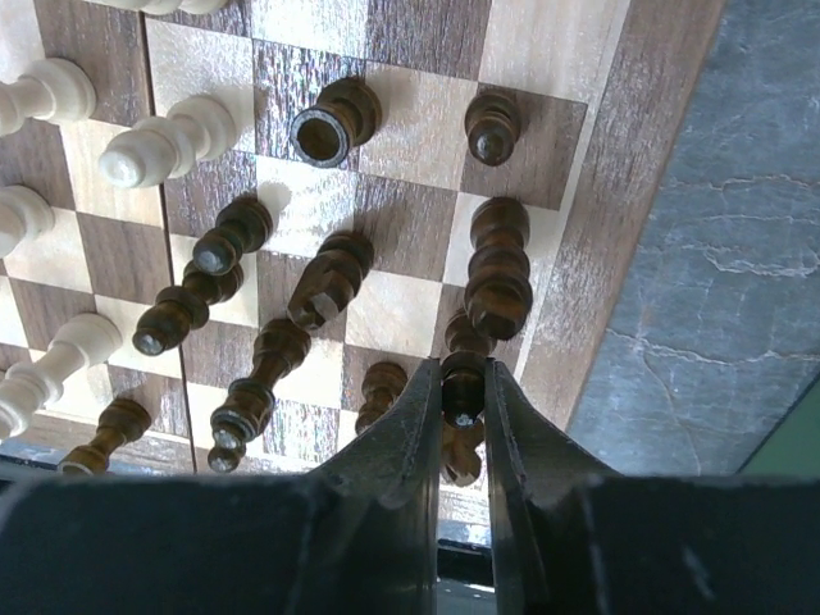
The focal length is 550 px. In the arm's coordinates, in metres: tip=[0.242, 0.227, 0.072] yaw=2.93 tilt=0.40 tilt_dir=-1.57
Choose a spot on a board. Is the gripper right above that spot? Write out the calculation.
Board: at (592, 60)
Going straight down, the gripper lands at: (469, 338)
Gap right in the picture ≈ 0.031 m
Gap up in the picture ≈ 0.075 m
Picture right, in the arm's axes = (cos(yaw), sin(yaw)) = (cos(2.93), sin(2.93)) = (-0.978, 0.210)
Picture up, in the arm's axes = (-sin(yaw), cos(yaw)) = (-0.210, -0.978)
Move = gap right × picture right + gap up × picture up = 0.031 × (-0.978, 0.210) + 0.075 × (-0.210, -0.978) = (-0.046, -0.067) m
New position = tip + move = (0.242, 0.227) + (-0.046, -0.067) = (0.196, 0.160) m
Distance to move = √((-0.046)² + (-0.067)²) = 0.081 m
Lined up (within 0.02 m)? 0.081 ≥ 0.02, so no
